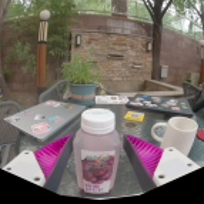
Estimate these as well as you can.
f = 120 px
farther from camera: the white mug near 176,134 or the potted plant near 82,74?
the potted plant
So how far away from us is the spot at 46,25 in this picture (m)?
about 2.01 m
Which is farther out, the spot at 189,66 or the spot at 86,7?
the spot at 189,66
